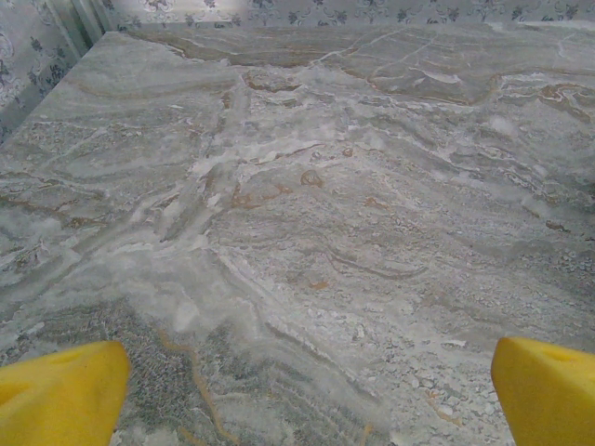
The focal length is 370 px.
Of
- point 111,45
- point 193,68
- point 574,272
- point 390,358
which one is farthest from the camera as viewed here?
point 111,45

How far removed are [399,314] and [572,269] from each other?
0.091m

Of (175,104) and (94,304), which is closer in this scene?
(94,304)

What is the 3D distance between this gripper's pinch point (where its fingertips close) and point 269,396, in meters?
0.069

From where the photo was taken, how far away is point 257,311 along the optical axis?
175 mm

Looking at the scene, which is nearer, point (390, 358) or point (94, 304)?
point (390, 358)

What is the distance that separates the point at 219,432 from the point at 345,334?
0.065 m

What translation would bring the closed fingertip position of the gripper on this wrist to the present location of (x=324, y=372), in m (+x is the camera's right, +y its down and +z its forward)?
(0.008, 0.028, 0.062)

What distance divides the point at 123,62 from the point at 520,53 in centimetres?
36.0

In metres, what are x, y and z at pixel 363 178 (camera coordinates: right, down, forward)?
(0.038, -0.028, 0.227)

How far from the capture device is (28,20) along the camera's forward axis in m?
0.345

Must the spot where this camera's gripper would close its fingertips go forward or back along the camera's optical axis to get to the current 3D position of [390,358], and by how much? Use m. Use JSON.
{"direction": "forward", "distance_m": 0.064}

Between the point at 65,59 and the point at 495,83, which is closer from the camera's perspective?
the point at 495,83

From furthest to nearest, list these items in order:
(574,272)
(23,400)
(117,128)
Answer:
(117,128) → (574,272) → (23,400)

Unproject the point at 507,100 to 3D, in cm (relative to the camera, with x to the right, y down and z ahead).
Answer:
(15.3, -9.2, 27.0)

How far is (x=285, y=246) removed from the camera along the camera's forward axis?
0.648ft

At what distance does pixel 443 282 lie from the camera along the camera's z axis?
0.179 m

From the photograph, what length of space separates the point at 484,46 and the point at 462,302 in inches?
10.30

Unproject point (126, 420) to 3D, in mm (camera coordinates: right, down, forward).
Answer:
(-71, 80, 147)

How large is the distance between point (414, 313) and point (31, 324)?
0.608 feet

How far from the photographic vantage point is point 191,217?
0.704ft

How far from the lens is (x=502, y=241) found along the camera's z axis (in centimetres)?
19.2

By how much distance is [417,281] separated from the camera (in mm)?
180

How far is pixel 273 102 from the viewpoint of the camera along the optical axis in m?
0.286

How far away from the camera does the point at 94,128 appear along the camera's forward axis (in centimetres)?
27.7

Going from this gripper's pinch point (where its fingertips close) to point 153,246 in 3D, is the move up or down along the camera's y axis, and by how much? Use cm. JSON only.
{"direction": "up", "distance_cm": 2.2}

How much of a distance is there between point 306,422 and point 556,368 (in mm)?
100
